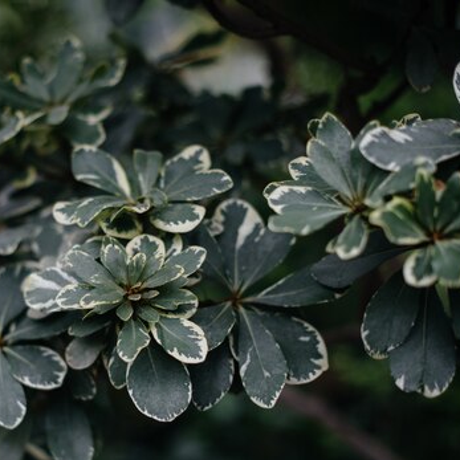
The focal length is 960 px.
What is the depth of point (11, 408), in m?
0.534
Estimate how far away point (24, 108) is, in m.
0.618
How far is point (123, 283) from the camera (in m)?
0.504
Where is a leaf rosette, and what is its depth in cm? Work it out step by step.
Location: (143, 191)
Opposite edges: (56, 203), (232, 183)
Size in the image = sqrt((232 - 56)^2 + (203 - 183)^2) = 177 px
Physical size ≈ 10.1 cm
Distance from the camera = focal length * physical size / size in the image = 960 * 10.1 / 177 = 54.8 cm
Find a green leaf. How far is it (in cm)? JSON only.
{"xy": [416, 143], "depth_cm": 48.5}
